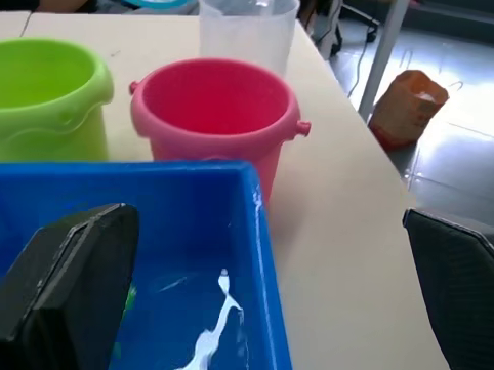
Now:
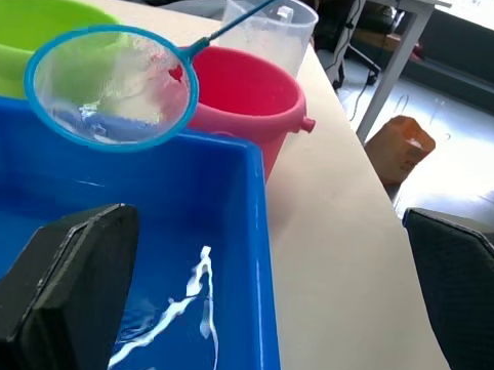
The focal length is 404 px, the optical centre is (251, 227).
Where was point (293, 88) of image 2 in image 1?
[283, 91]
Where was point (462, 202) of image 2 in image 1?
[484, 148]
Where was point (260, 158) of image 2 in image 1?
[257, 176]
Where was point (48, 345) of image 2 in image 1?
on the gripper
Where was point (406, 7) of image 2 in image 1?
out of view
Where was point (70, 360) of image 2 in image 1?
on the gripper
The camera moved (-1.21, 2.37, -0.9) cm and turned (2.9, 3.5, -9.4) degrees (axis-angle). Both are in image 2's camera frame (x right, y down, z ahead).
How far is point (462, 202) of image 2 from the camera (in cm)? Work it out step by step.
In image 1: (484, 148)
Lens distortion: small
Corrected for the turn = (484, 148) rotated by (-2.9, -3.5, 9.4) degrees = (459, 207)
Parallax in y = 207 − 202 = 5 px, too small to triangulate
Depth ≈ 162.1 cm
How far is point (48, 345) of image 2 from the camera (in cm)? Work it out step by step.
In image 1: it moves with the camera, so can't triangulate
Depth ≈ 5.8 cm
